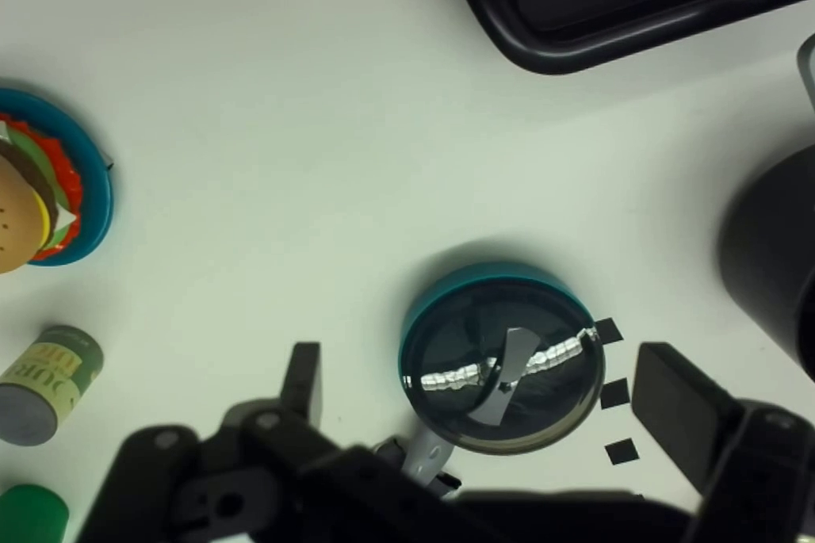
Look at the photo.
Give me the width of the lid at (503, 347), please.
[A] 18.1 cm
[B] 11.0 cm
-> [B]
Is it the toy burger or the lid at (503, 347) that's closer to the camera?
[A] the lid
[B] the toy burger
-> [B]
